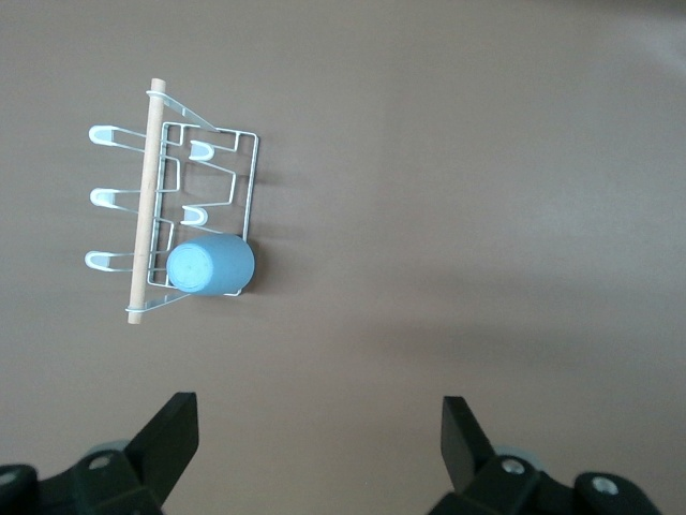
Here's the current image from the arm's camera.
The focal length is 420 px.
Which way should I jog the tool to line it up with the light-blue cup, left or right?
Left
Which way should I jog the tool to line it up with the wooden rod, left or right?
Left
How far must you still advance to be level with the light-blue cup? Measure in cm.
Approximately 28.5 cm
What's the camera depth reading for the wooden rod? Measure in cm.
Approximately 41.3 cm
